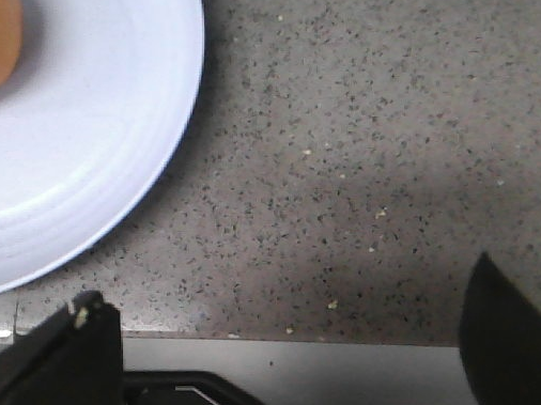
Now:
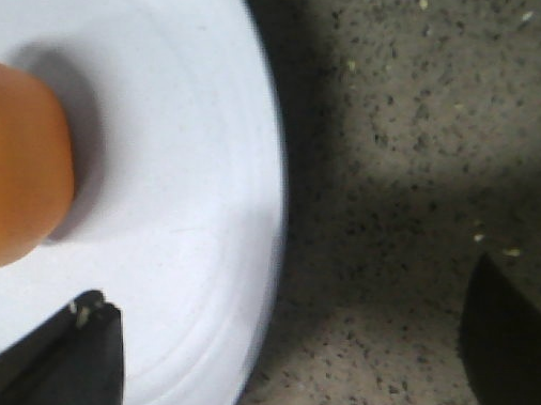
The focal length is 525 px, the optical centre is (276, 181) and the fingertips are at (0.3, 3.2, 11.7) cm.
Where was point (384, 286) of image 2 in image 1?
[233, 167]
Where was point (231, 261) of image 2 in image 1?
[135, 137]
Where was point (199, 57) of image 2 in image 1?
[139, 9]
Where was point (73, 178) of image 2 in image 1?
[15, 60]
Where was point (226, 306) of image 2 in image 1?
[124, 165]
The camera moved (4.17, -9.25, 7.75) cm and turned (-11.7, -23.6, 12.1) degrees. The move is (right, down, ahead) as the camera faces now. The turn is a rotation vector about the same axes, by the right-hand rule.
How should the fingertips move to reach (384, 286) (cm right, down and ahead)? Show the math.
Match in image 1: (233, 167)
Lens distortion: small
Corrected for the turn = (233, 167) rotated by (11.7, 23.6, -12.1) degrees = (442, 39)
Parallax in y = 39 − 286 = -247 px
Pixels from centre = 39 − 181 = -142 px
Depth = (focal length × move down − pixels from centre × move ahead) / parallax = (525 × (-9.25) − (-142) × 7.75) / (-247) = (-4856.25 − (-1100.5)) / (-247) = -3755.75 / (-247) = 15.2 cm
Right of the camera = (x − centre x) × depth / focal length = (384 − 276) × 15.2 / 525 = 3.1 cm
Down from the camera = (y − centre y) × depth / focal length = (286 − 181) × 15.2 / 525 = 3.0 cm
From the fingertips = (right, down, depth) − fingertips = (3.1, 3.0, 15.2) − (0.3, 3.2, 11.7) = (2.8, -0.2, 3.5) cm
Between the fingers? no
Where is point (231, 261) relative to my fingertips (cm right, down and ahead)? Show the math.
Match in image 1: (135, 137)
Lens distortion: small
Corrected for the turn = (135, 137) rotated by (11.7, 23.6, -12.1) degrees = (335, 36)
Parallax in y = 36 − 261 = -225 px
Pixels from centre = 36 − 181 = -145 px
Depth = (focal length × move down − pixels from centre × move ahead) / parallax = (525 × (-9.25) − (-145) × 7.75) / (-225) = (-4856.25 − (-1123.75)) / (-225) = -3732.5 / (-225) = 16.6 cm
Right of the camera = (x − centre x) × depth / focal length = (231 − 276) × 16.6 / 525 = -1.4 cm
Down from the camera = (y − centre y) × depth / focal length = (261 − 181) × 16.6 / 525 = 2.5 cm
From the fingertips = (right, down, depth) − fingertips = (-1.4, 2.5, 16.6) − (0.3, 3.2, 11.7) = (-1.7, -0.7, 4.9) cm
Between the fingers? no
